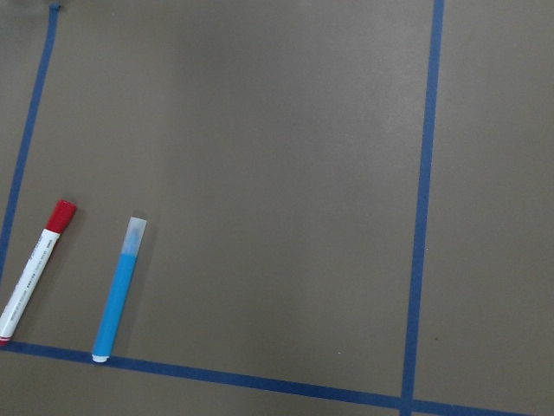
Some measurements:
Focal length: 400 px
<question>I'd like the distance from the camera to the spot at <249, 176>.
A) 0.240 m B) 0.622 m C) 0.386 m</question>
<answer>C) 0.386 m</answer>
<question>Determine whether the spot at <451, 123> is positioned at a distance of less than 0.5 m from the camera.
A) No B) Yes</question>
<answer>B) Yes</answer>
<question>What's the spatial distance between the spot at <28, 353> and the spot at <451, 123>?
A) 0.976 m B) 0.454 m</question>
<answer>B) 0.454 m</answer>
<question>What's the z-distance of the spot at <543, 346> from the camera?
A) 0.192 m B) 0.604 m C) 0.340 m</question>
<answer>C) 0.340 m</answer>
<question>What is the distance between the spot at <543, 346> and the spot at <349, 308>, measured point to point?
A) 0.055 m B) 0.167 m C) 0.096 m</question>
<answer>B) 0.167 m</answer>
